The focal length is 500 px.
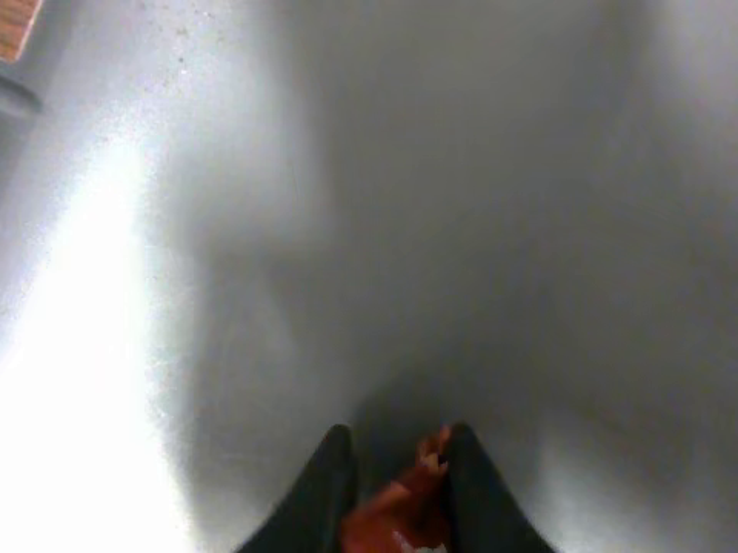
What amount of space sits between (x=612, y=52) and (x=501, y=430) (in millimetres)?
77

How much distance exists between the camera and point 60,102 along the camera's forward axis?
92mm

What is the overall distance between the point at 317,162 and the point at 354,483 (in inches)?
2.34

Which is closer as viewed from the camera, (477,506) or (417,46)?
(477,506)

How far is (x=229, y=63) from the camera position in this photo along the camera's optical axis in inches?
3.86

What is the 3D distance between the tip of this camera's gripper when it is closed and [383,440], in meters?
0.003

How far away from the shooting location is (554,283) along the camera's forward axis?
95 mm

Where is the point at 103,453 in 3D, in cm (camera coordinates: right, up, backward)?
(-5.2, -3.5, -10.0)

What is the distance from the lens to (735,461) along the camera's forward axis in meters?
0.093

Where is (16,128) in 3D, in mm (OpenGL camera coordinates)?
(-60, 25, -88)

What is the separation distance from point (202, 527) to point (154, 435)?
0.020 meters

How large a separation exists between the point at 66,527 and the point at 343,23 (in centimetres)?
11.3

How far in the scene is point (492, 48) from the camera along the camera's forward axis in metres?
0.095

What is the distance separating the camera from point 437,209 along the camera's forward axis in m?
0.096

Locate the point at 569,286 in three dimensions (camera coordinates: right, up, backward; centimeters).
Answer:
(3.9, -0.2, -9.5)

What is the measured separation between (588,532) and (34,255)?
119 mm

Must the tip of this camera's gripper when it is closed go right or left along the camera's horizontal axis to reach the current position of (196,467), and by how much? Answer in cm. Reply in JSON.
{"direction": "left", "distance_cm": 3.8}

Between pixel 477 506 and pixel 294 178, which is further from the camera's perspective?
pixel 294 178

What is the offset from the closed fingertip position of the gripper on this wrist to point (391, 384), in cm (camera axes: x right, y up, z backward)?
(0.1, 1.3, -0.2)

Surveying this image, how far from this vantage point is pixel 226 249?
0.099m

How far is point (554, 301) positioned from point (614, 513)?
0.143ft

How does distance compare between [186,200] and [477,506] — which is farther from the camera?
[186,200]

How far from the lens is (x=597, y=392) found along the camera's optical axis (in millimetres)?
95

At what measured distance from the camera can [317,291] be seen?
9.8cm
